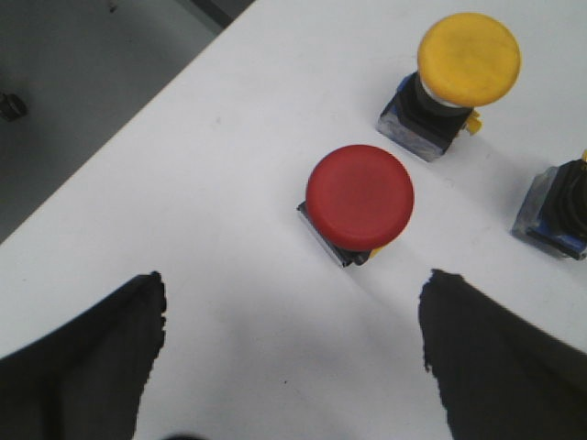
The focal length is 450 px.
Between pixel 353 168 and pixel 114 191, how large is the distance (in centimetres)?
13.8

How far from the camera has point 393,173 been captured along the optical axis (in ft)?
0.523

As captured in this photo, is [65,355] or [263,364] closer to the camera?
[65,355]

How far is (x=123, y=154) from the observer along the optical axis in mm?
239

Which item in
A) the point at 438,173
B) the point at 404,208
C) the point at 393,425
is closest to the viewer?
the point at 404,208

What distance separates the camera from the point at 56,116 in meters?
1.049

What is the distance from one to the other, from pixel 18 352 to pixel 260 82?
0.193 m

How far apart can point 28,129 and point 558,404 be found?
1188 mm

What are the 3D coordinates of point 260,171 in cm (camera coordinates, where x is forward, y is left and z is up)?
(23.7, 1.8, 1.5)

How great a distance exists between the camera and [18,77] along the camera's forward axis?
107.7cm

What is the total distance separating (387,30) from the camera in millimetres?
253

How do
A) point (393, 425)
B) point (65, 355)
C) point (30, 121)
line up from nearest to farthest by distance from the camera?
point (65, 355), point (393, 425), point (30, 121)

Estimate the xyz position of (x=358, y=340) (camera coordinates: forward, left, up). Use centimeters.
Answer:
(21.9, -3.1, -6.8)

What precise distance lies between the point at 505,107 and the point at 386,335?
0.447 ft

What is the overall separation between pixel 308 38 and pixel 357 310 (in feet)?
0.490

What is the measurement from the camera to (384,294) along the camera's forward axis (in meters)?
0.224

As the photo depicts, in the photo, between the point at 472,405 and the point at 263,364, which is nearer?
the point at 472,405

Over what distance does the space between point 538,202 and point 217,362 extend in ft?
0.560

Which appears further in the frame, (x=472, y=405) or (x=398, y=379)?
(x=398, y=379)

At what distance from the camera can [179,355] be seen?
218mm

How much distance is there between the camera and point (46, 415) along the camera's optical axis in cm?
7.0

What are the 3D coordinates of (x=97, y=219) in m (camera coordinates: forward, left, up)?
(0.232, 0.101, -0.010)

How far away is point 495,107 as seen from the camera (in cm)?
24.3
